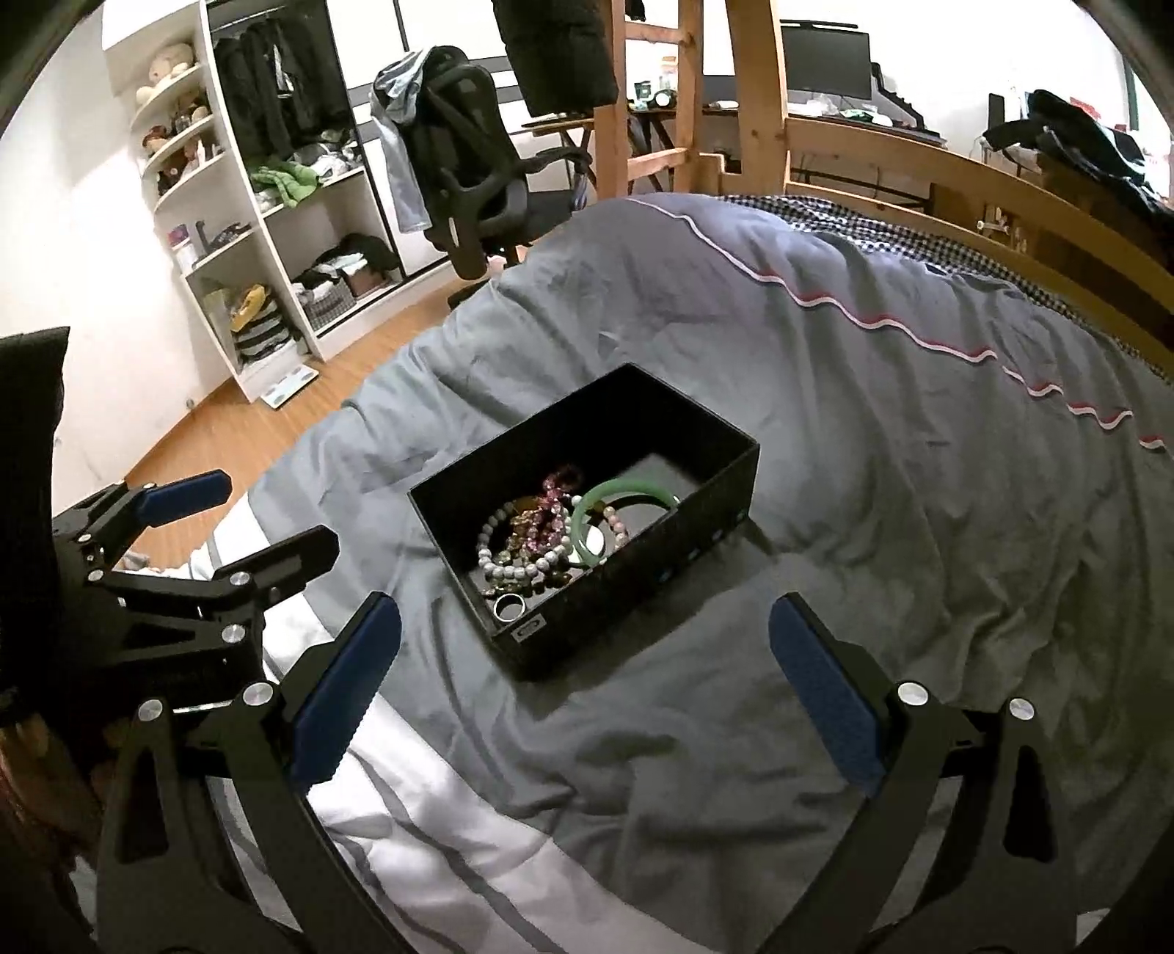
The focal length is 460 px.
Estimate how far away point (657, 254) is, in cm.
37.9
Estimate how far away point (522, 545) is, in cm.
29.1
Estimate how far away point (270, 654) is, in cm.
20.8
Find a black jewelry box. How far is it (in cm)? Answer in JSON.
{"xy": [625, 425], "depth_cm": 32.6}
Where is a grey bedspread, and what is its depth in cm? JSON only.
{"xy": [963, 494], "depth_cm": 23.9}
